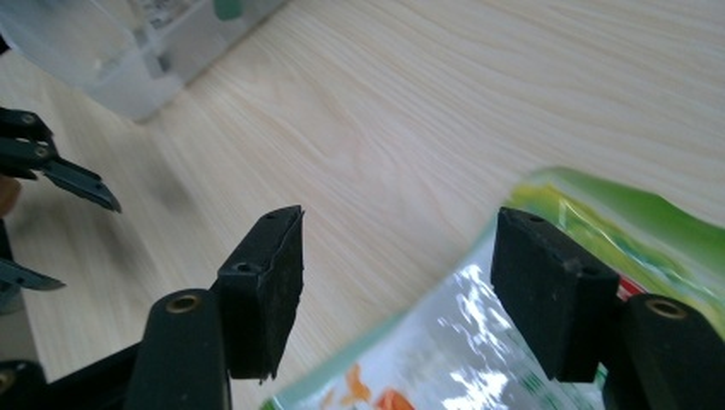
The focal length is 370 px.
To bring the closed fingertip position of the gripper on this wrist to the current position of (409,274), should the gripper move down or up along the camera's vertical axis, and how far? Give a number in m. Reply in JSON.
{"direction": "down", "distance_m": 0.032}

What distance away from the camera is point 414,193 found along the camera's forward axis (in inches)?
8.92

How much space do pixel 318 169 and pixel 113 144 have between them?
0.675 feet

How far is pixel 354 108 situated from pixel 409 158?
2.47 inches

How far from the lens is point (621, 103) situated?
0.712 ft

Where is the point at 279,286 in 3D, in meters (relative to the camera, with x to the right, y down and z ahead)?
(-0.017, 0.017, 0.077)

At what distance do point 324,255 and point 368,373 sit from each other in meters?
0.071

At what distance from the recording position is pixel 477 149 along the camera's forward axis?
0.229m

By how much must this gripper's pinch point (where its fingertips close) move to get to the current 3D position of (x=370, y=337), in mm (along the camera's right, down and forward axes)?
(-5, 63, 83)

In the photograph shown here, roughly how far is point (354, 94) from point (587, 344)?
9.42 inches

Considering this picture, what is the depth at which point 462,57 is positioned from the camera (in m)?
0.266

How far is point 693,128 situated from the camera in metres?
0.199

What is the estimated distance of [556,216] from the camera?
0.643 ft

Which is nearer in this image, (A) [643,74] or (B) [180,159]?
(A) [643,74]

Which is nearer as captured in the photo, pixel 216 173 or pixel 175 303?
pixel 175 303

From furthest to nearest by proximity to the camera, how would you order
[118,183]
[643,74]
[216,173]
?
[118,183], [216,173], [643,74]

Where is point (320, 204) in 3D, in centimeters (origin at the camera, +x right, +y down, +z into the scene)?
(-2.7, 0.0, 24.1)

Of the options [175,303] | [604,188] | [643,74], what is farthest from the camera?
[643,74]

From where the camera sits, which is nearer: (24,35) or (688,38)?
(688,38)

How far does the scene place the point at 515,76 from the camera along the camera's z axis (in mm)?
246

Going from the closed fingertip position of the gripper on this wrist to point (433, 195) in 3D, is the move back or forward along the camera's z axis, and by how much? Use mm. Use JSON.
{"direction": "forward", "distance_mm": 110}

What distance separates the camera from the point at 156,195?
0.934ft

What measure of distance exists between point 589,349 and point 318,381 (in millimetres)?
152

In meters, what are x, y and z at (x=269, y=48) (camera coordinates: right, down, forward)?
(-0.083, -0.139, 0.330)

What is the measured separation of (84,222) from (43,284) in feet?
0.352

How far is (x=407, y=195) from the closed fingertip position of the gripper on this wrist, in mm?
117

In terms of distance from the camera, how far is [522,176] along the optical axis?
21.3 cm
